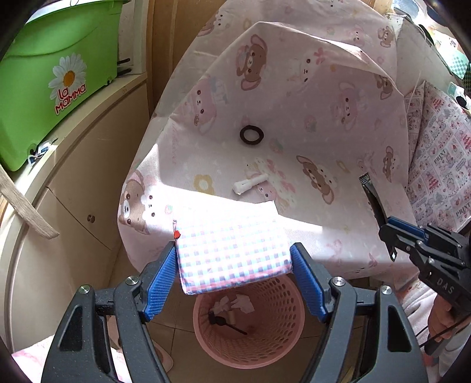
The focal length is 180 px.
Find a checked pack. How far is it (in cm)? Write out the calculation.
Position in the image: (232, 250)
Endpoints: (227, 210), (239, 286)
Size in pixels = sqrt((239 - 227)^2 + (286 - 210)^2) = 77 px
Real size: about 4.9 cm
Distance from the camera = focal length * real size / size in pixels = 180 * 4.9 / 77 = 11.5 cm
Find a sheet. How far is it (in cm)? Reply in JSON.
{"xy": [294, 103], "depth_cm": 26.0}
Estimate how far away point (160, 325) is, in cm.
42.2
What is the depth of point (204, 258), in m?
0.102
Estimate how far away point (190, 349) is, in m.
0.394
